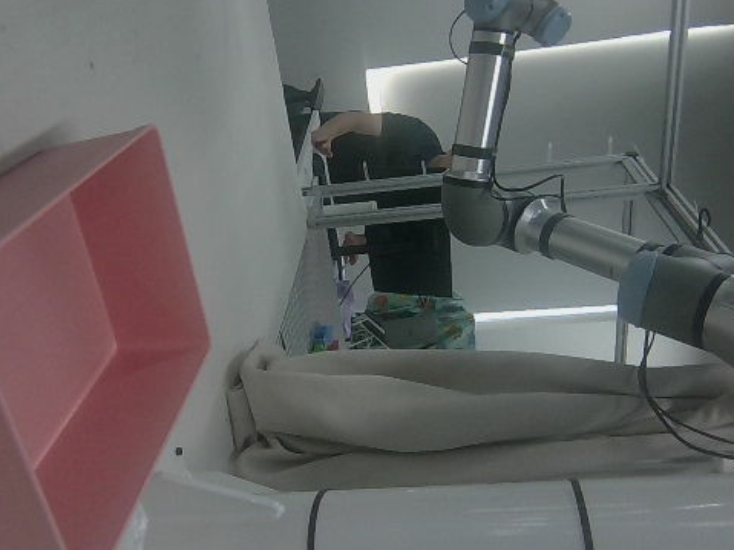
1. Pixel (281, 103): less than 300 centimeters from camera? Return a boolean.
true
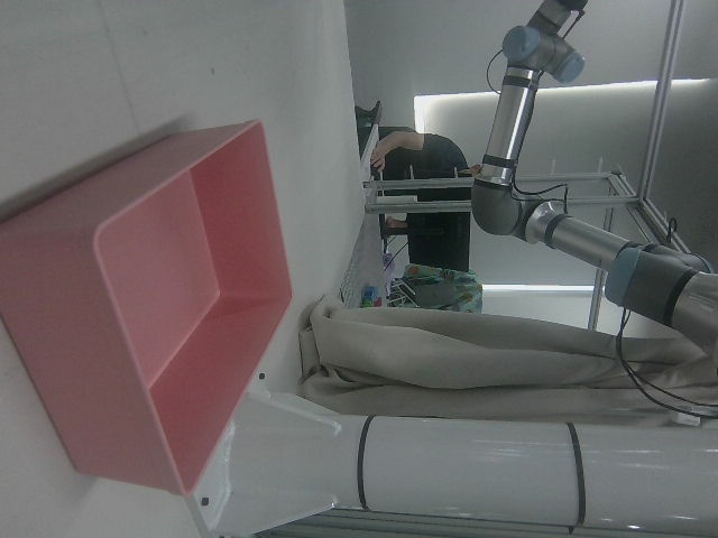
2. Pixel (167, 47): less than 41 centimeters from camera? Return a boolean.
false
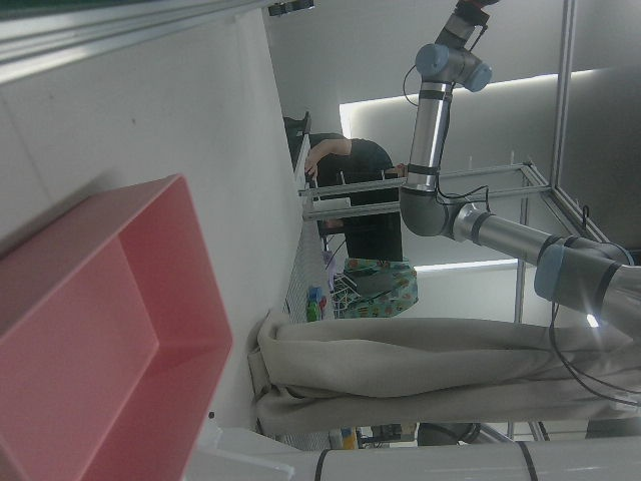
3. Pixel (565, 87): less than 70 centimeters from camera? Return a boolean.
false
